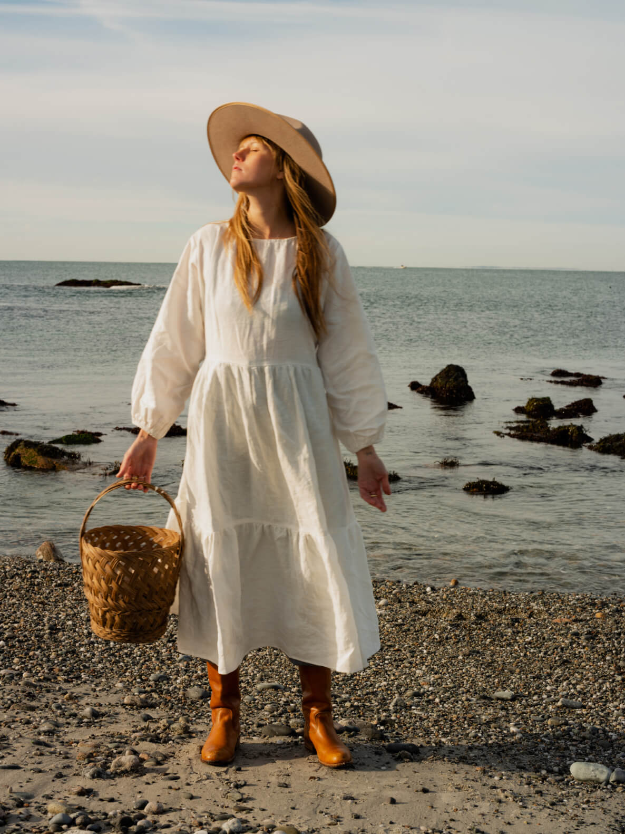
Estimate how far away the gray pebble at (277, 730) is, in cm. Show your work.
Endpoints: (260, 732), (294, 730)
Real size: about 15.5 cm
Apparent size = sqrt((294 - 260)^2 + (732 - 730)^2) = 34 px
Focal length: about 810 px
Depth = focal length * real size / apparent size = 810 * 15.5 / 34 = 369.3 cm
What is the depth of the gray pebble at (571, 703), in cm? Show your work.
Endpoints: (558, 701), (582, 706)
Real size: about 13.1 cm
Apparent size = sqrt((582 - 558)^2 + (706 - 701)^2) = 25 px
Depth = focal length * real size / apparent size = 810 * 13.1 / 25 = 424.4 cm
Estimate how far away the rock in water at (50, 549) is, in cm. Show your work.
Endpoints: (35, 552), (60, 552)
Real size: about 22.0 cm
Apparent size = 60 - 35 = 25 px
Depth = focal length * real size / apparent size = 810 * 22.0 / 25 = 712.8 cm
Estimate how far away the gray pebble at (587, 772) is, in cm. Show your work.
Endpoints: (569, 768), (610, 775)
Real size: about 17.2 cm
Apparent size = sqrt((610 - 569)^2 + (775 - 768)^2) = 42 px
Depth = focal length * real size / apparent size = 810 * 17.2 / 42 = 331.7 cm
